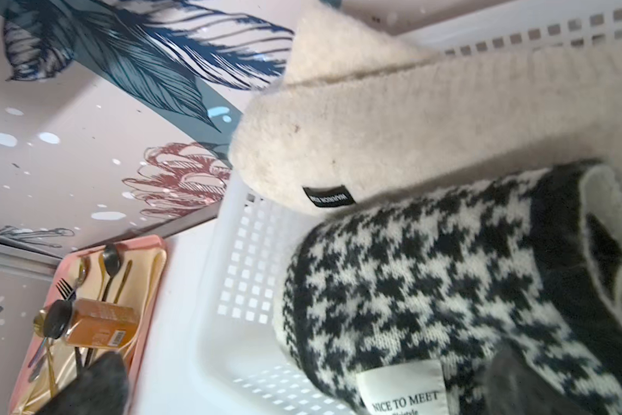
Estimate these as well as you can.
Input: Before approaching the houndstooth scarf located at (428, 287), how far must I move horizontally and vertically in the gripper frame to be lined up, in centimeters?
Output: Shift 6.7 cm to the right and 5.3 cm down.
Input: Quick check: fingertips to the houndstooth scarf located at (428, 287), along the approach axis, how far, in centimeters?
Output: Around 8.2 cm to go.
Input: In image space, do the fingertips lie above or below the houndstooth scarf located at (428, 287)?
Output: The fingertips appear below the houndstooth scarf located at (428, 287) in the picture.
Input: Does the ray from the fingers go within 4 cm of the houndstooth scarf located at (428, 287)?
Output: nope
